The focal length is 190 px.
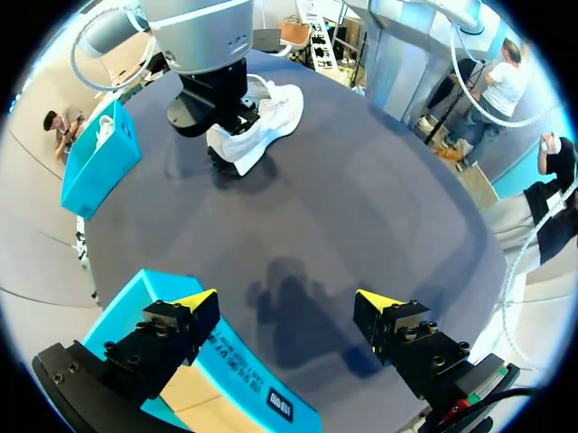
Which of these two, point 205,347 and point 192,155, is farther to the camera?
point 192,155

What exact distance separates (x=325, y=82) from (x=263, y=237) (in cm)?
53.1

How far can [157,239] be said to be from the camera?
1.128 feet

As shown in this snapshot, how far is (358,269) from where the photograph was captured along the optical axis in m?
0.313

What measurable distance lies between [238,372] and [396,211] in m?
0.394

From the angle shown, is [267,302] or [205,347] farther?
[267,302]

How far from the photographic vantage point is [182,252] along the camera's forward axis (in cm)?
33.3

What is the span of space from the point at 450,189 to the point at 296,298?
46.1 cm

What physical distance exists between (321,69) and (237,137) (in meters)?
2.144

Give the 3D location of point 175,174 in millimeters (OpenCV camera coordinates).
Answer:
(-269, -112, 395)

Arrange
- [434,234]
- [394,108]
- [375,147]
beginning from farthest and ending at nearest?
[394,108] > [375,147] > [434,234]

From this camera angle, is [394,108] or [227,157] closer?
[227,157]

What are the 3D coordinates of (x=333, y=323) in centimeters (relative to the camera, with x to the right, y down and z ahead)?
(7.9, 17.4, 28.5)

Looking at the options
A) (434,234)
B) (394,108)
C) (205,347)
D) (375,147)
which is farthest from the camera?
(394,108)

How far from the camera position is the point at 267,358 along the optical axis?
0.875 ft

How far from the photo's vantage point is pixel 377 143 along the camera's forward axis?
0.400m

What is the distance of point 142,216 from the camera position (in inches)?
14.32

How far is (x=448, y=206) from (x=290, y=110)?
1.445ft

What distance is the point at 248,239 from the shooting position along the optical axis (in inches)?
13.29

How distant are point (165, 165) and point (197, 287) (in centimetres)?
32.4

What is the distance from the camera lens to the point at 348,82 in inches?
64.03

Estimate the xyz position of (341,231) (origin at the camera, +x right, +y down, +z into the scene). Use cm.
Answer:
(9.9, 1.9, 33.6)

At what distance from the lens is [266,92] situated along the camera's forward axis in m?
0.313
